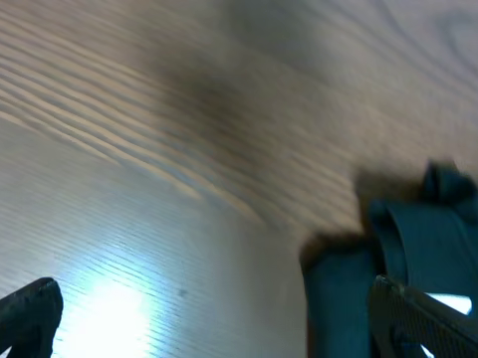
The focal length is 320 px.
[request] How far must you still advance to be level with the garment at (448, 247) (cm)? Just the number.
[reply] 12.1
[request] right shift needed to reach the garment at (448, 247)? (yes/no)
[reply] Yes
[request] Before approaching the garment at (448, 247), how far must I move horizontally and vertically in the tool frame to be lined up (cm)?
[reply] 17.3 to the right and 7.8 down
